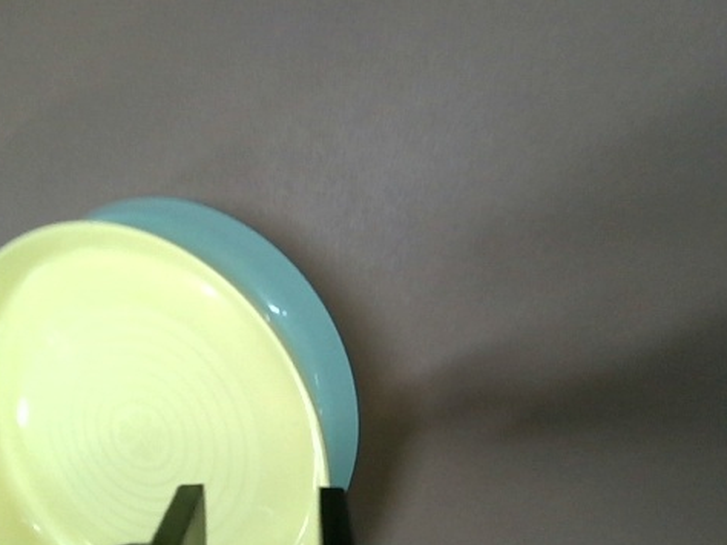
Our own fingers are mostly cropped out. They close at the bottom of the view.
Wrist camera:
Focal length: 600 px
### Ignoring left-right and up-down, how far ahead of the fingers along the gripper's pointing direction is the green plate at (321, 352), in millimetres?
About 67 millimetres.

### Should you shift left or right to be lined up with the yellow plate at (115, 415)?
Left, as far as I can tell.

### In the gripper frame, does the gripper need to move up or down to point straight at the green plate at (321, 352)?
Move up.

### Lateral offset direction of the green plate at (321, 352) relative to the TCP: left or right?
Hmm, right.

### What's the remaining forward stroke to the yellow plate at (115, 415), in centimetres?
Something like 9.4 centimetres.

